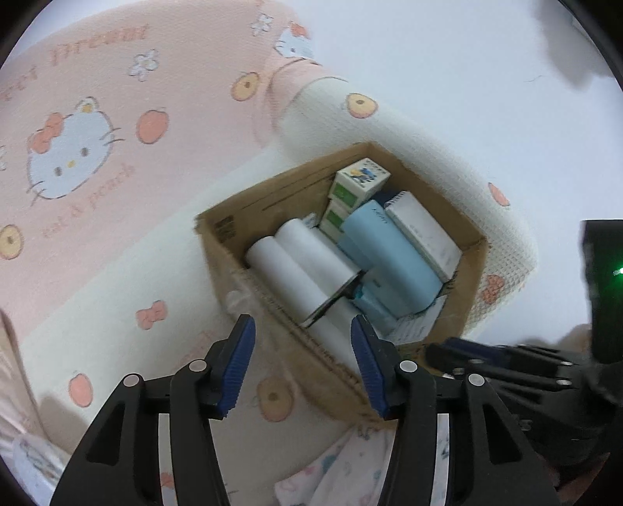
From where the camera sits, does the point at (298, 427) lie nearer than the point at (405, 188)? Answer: Yes
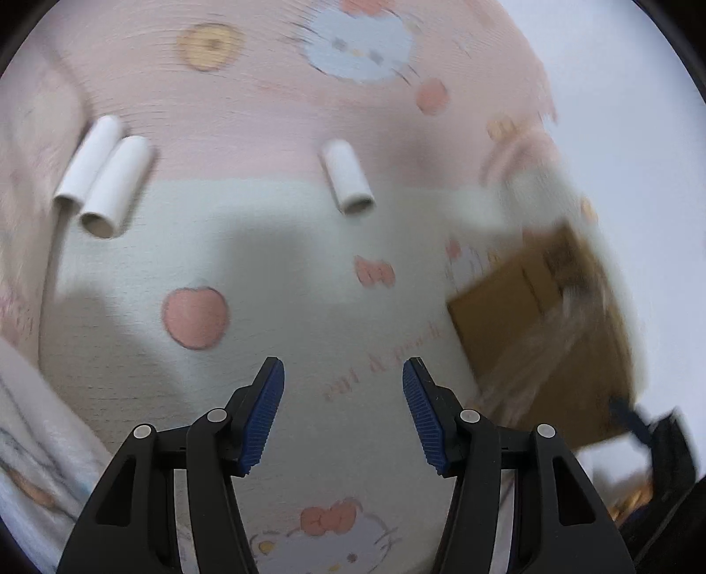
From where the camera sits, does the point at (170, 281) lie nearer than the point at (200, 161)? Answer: Yes
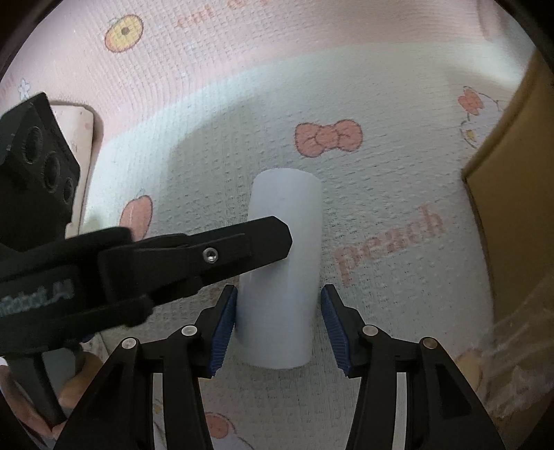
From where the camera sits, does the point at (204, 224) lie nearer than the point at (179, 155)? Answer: Yes
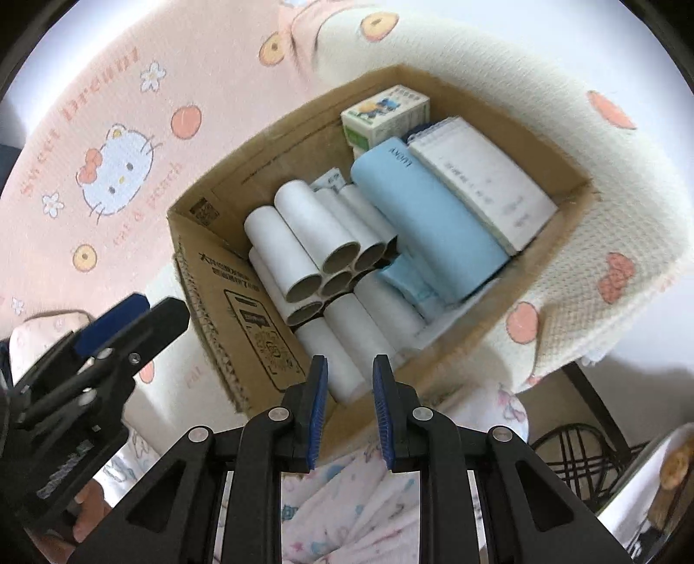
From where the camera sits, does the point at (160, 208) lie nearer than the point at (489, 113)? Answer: No
